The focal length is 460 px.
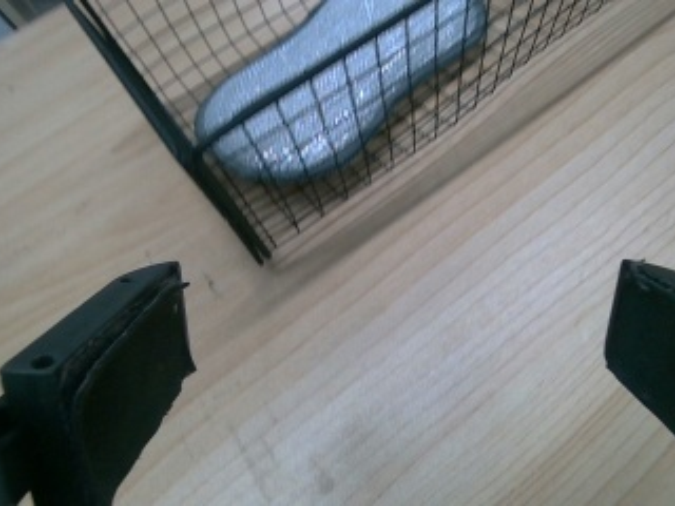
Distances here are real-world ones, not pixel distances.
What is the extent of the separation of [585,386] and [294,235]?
0.14m

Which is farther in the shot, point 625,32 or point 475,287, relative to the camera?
point 625,32

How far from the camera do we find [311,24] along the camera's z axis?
0.26 metres

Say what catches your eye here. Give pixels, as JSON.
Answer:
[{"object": "basket", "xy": [218, 195]}]

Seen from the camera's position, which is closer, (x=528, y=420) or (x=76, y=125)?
(x=528, y=420)

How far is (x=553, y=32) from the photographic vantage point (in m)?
0.24

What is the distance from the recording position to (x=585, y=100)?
222 mm

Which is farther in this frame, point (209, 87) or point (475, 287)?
point (209, 87)

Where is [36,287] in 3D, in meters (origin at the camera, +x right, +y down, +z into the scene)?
(-0.159, 0.018, 0.243)

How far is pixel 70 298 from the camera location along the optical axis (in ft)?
0.77

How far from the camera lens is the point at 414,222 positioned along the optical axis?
8.34 inches

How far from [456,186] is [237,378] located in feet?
0.43

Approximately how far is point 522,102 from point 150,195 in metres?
0.20

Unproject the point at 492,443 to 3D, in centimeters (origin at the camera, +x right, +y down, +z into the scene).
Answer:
(5.6, 6.9, 16.5)

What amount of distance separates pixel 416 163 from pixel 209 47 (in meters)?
0.17

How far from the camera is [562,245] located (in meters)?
0.19

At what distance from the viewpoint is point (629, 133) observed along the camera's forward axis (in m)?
0.21

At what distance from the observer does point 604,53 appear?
0.23 m
